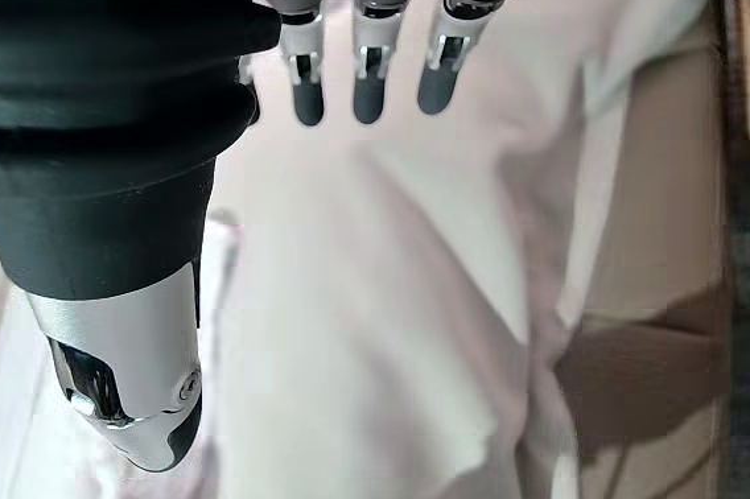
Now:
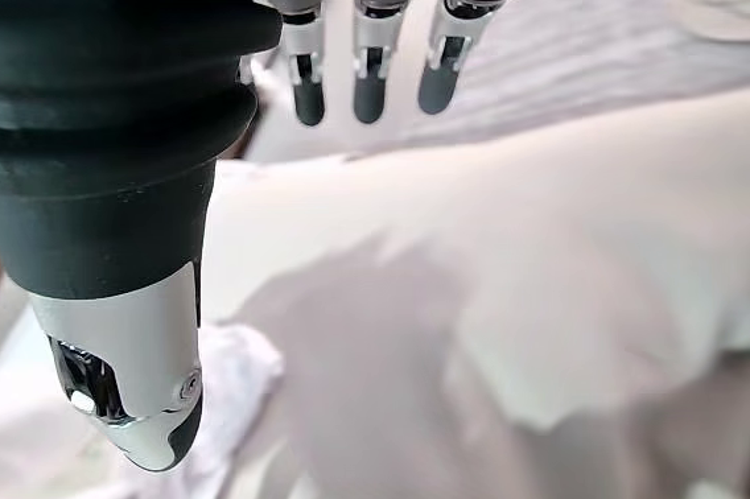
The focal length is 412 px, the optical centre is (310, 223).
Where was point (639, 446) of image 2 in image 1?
[504, 208]
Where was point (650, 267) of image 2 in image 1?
[488, 63]
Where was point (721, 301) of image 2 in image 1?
[550, 75]
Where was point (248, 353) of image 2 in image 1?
hidden
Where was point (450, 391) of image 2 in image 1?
[351, 212]
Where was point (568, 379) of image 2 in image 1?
[438, 172]
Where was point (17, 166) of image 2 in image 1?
on the gripper
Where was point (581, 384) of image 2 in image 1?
[449, 173]
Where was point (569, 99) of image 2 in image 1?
out of view
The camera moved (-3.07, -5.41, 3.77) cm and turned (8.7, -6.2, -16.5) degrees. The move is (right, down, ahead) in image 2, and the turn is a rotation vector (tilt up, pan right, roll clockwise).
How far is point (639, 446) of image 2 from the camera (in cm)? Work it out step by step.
Match in image 1: (504, 208)
Lens distortion: small
With the camera's turn undone = (504, 208) rotated by (-8.7, 6.2, 16.5) degrees = (552, 338)
Disparity in y = 338 - 446 = -108 px
Pixels from centre = 338 - 223 = 115 px
Depth = (focal length * move down - pixels from centre * move ahead) / disparity = (412 * (-5.41) - 115 * 3.77) / (-108) = (-2228.92 - 433.55) / (-108) = -2662.47 / (-108) = 24.7 cm
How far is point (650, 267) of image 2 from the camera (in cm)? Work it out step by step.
Match in image 1: (488, 63)
Lens distortion: small
With the camera's turn undone = (488, 63) rotated by (-8.7, 6.2, 16.5) degrees = (566, 187)
Disparity in x = 566 - 650 = -84 px
Pixels from centre = 566 - 310 = 256 px
Depth = (focal length * move right - pixels from centre * move ahead) / disparity = (412 * (-3.07) - 256 * 3.77) / (-84) = (-1264.84 - 965.12) / (-84) = -2229.96 / (-84) = 26.5 cm
